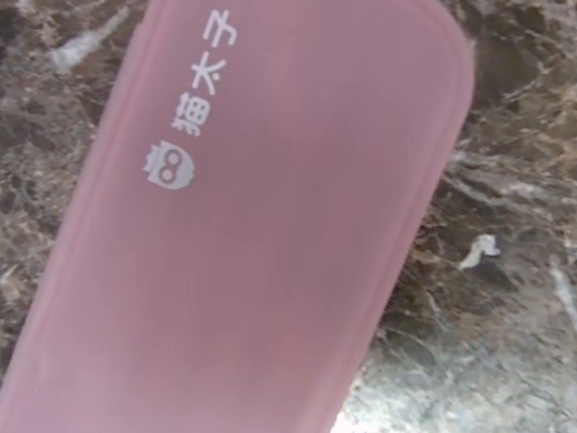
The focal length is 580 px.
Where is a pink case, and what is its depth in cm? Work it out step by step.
Position in the image: (239, 295)
Endpoints: (45, 270), (349, 389)
Size in the image = √((349 − 45)² + (389 − 270)²) = 326 px
True size ≈ 7.3 cm
Distance = focal length × true size / size in the image = 580 × 7.3 / 326 = 13.0 cm
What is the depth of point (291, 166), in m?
0.127
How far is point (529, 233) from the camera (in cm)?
14.5
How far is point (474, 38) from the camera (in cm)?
14.2
